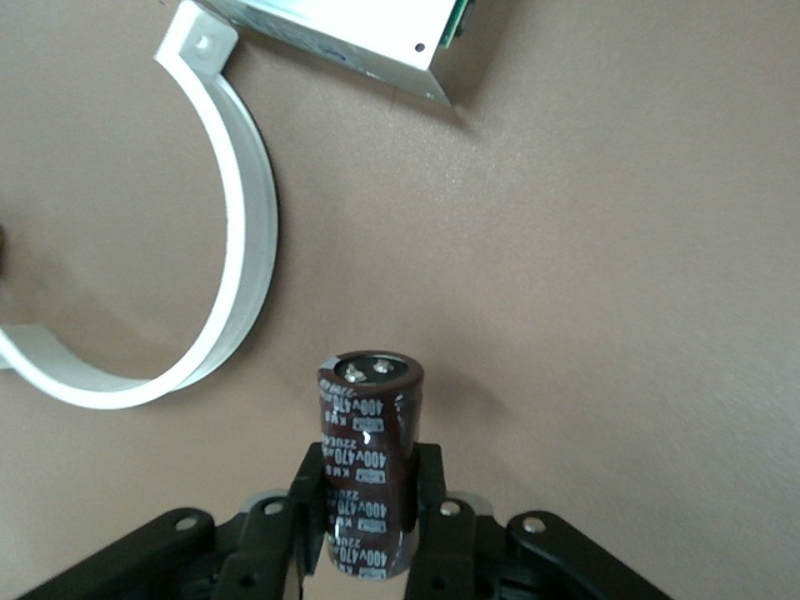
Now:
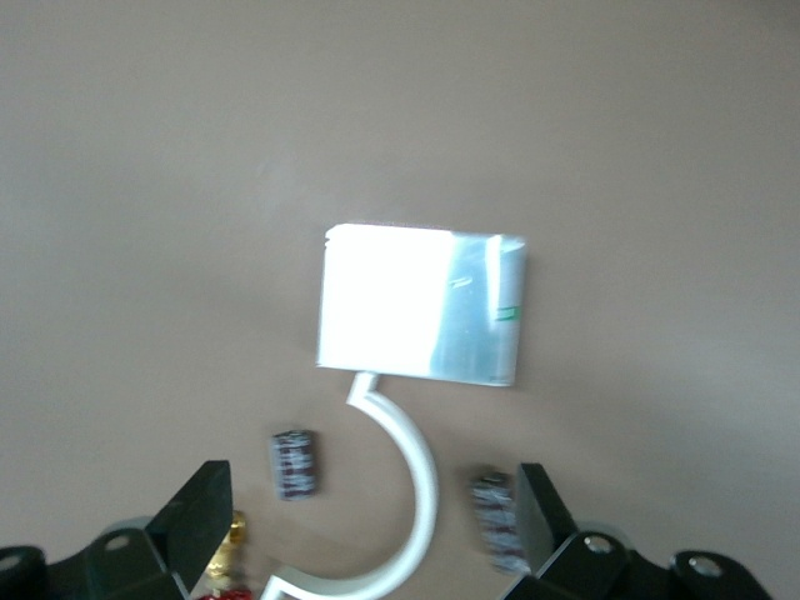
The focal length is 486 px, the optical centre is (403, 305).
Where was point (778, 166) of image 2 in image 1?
out of view
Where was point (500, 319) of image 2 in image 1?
out of view
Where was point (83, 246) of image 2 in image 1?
out of view
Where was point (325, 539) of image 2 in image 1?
[100, 307]
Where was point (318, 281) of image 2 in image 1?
out of view
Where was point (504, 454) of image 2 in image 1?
[405, 255]
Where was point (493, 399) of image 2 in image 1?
[419, 145]
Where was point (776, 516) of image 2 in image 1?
out of view
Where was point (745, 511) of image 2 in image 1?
out of view
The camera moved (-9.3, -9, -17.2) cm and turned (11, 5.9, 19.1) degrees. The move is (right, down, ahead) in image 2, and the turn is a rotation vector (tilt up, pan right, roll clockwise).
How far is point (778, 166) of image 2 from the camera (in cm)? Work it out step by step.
Match in image 1: out of view, so can't triangulate
Depth by eye ≈ 32.7 cm
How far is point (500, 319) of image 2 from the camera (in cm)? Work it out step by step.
Match in image 1: out of view, so can't triangulate
Depth by eye ≈ 32.3 cm
